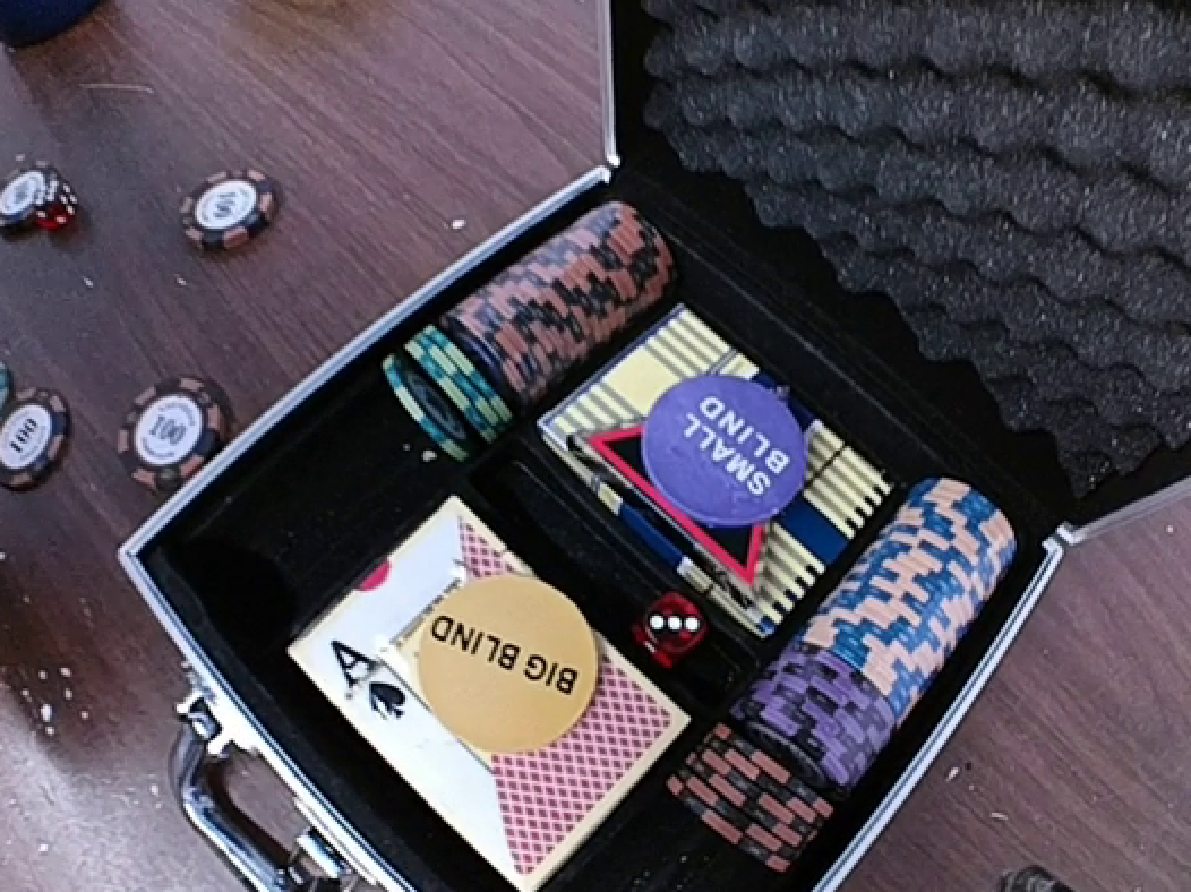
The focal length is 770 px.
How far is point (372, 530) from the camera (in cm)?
21.2
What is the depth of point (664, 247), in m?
0.236
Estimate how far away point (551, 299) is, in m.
0.218
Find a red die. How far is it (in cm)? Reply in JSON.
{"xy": [671, 628], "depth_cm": 21.2}
